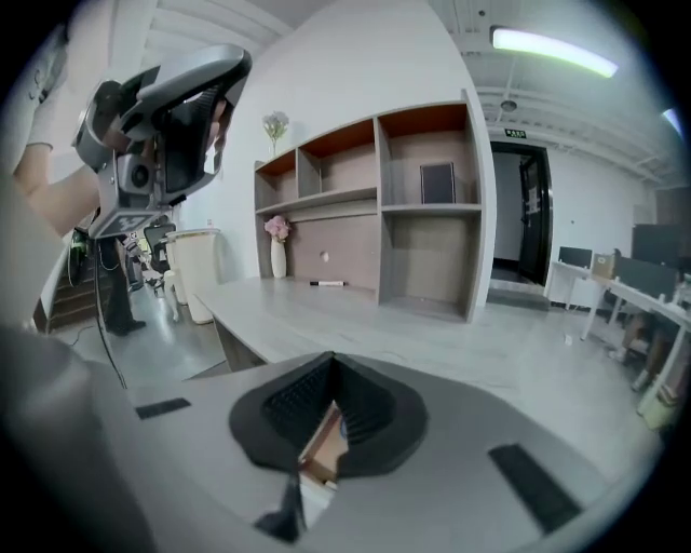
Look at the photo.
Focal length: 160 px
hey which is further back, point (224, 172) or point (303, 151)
Point (224, 172)
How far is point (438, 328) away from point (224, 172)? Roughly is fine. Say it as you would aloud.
One hundred ninety-two centimetres
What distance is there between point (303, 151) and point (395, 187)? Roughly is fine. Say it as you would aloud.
Thirty-seven centimetres
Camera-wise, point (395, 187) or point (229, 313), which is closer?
Point (229, 313)
